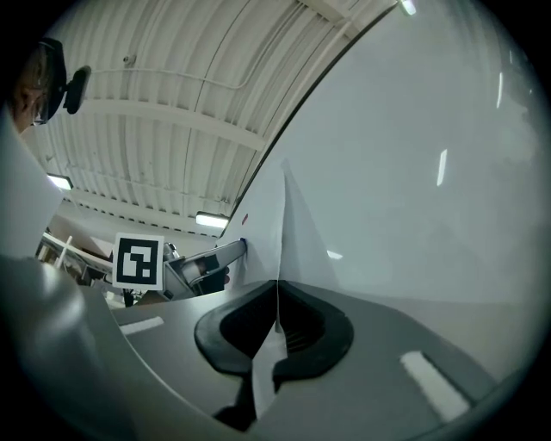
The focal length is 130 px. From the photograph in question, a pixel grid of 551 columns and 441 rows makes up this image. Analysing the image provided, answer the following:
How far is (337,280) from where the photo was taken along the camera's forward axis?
0.075 metres

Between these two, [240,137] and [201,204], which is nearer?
[240,137]

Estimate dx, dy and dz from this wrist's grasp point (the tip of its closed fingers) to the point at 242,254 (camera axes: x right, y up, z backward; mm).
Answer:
(-50, -8, -100)

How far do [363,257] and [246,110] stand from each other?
148.6cm

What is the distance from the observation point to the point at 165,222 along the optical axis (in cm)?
189.3

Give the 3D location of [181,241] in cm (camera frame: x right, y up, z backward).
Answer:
(-179.8, -45.3, -210.1)

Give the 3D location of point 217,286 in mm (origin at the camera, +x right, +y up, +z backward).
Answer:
(-99, -115, -191)

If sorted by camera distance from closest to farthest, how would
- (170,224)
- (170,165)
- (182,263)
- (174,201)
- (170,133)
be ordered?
(182,263) < (170,133) < (170,165) < (174,201) < (170,224)

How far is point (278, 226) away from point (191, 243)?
2.665 m

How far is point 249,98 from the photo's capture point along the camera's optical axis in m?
0.959

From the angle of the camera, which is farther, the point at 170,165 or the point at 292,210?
the point at 170,165

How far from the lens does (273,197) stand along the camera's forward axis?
166 millimetres

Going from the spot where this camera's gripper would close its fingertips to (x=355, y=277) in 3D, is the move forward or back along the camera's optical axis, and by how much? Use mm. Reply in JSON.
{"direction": "back", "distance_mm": 41}

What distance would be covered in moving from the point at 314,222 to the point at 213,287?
0.191m

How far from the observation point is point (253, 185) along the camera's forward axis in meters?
0.283

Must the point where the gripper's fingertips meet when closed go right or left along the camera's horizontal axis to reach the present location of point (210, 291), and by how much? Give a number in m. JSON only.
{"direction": "left", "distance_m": 0.101}

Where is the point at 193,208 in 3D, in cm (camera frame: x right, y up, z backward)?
(-130.3, 14.8, -181.8)

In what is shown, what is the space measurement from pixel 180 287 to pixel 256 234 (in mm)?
124

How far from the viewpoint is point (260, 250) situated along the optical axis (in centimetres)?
15.9

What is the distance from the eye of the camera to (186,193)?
63.11 inches

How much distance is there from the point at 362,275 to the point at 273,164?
0.206 m

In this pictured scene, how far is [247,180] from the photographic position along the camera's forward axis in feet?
5.449

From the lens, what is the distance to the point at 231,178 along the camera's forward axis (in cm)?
159.2

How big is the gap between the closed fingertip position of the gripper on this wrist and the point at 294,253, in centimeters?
3.3

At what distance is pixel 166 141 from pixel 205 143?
0.460 m

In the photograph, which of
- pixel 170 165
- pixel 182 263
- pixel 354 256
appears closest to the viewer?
pixel 354 256

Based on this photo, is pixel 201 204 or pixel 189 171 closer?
pixel 189 171
